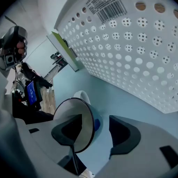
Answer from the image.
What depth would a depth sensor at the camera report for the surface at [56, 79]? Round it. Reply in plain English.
Depth: 0.40 m.
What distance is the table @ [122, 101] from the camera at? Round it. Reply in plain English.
Somewhere near 0.14 m.
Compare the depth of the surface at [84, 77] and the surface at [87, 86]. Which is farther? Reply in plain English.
The surface at [84, 77], it's more distant.
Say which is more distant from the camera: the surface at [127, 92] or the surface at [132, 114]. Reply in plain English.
The more distant is the surface at [127, 92].
